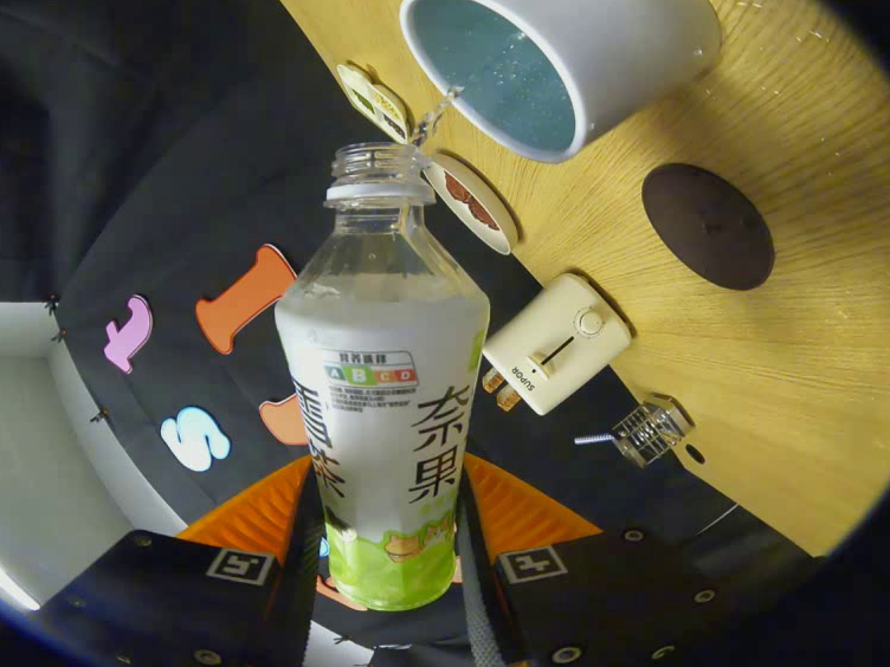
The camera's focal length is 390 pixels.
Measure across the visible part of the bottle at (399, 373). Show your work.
True size ≈ 4.8 cm
Endpoints: (298, 395), (481, 357)
Size in pixels = √((481 - 298)² + (395 - 357)²) = 187 px
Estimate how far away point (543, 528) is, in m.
0.084
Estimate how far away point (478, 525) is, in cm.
9.0
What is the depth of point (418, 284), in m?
0.090
